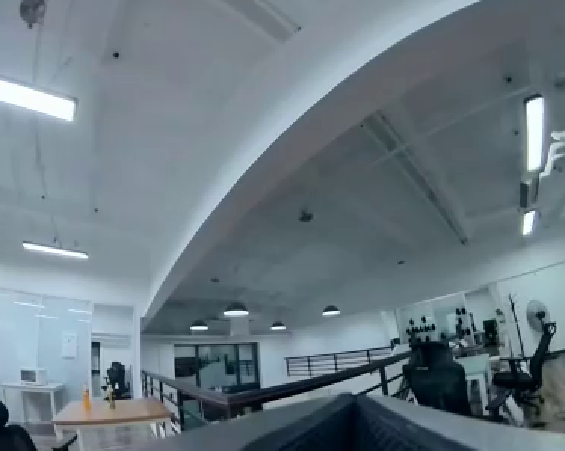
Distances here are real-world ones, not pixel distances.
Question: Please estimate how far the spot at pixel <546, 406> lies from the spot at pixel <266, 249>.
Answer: About 17.6 feet.

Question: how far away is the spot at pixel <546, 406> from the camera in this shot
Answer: About 2.8 feet.

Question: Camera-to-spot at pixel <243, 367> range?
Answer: About 19.4 feet.

